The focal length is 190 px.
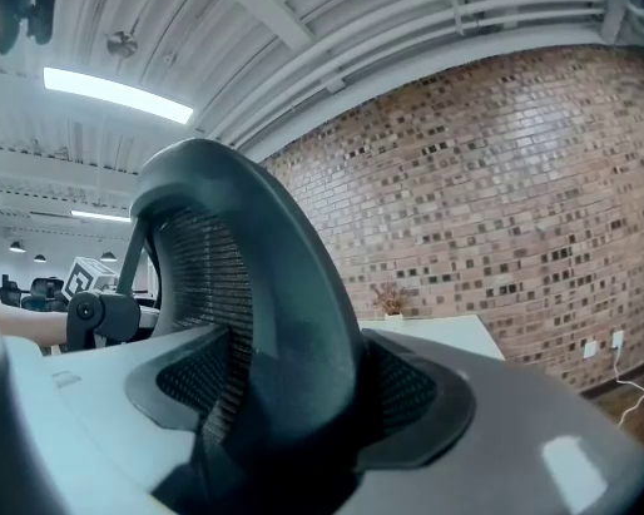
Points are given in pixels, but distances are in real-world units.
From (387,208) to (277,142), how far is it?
1.297 m

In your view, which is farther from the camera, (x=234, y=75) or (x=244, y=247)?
(x=234, y=75)

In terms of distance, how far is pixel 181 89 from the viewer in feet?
3.564

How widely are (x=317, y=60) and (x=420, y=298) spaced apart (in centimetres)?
179.9

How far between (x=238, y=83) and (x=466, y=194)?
2101 millimetres

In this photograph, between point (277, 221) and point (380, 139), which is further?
point (380, 139)

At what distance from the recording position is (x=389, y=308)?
3.315ft

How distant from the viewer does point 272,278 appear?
0.239ft

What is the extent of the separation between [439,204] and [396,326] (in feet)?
2.416

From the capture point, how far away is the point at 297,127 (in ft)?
4.998

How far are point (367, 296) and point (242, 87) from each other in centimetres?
218.2

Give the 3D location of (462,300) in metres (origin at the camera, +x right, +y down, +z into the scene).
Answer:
(0.806, 0.257, 0.982)

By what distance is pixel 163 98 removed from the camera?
735mm

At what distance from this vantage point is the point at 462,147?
0.926 metres

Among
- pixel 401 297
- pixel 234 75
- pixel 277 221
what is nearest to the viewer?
pixel 277 221

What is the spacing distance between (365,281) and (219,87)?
7.167ft

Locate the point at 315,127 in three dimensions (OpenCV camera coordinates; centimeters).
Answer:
(-3.2, -114.3, 143.6)

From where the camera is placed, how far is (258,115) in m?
1.321

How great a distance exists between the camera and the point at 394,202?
1.167 m

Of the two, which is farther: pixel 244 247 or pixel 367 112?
pixel 367 112

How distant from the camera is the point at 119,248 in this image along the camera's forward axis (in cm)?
315.8

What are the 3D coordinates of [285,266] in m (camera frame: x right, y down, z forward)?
(-0.014, 0.003, 0.071)

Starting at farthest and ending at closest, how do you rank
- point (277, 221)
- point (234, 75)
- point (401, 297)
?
point (234, 75) → point (401, 297) → point (277, 221)
